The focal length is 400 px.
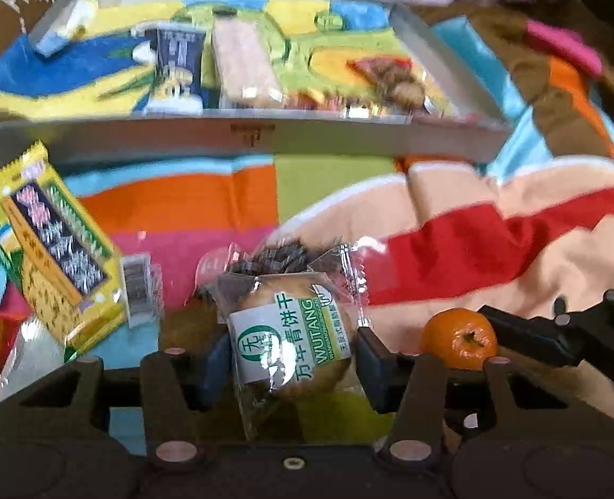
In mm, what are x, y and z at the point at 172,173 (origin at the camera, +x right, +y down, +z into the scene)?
(-76, -43, 216)

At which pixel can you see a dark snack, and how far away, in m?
(285, 254), 0.201 m

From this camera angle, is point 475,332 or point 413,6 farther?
point 413,6

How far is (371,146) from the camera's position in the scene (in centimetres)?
23.8

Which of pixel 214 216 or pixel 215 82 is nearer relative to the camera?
pixel 214 216

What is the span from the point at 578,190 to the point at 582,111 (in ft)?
0.336

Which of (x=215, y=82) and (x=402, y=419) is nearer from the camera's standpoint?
(x=402, y=419)

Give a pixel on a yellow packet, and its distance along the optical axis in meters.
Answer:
(49, 246), 0.160 meters

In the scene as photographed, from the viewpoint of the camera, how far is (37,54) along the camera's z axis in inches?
9.05

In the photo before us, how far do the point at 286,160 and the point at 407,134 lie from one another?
0.076m

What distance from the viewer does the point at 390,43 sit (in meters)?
0.365

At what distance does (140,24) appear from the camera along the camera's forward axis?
0.307m

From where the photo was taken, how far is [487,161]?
0.270 m

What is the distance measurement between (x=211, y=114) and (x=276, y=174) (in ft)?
0.176

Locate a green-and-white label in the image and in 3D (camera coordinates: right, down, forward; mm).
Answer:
[290,342], at (-6, 32, 134)

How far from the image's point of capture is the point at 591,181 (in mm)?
245

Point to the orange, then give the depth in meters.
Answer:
[458,337], 0.165 meters

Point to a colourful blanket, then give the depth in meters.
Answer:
(504, 235), 0.227 meters

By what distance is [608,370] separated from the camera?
0.391ft

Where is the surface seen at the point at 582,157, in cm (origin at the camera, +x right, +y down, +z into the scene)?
(21.9, -7.1, 25.7)

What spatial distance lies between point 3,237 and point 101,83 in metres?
0.150

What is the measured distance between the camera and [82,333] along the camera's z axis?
15.3 cm

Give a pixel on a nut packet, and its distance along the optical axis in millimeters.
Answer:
[397,80], 270 millimeters
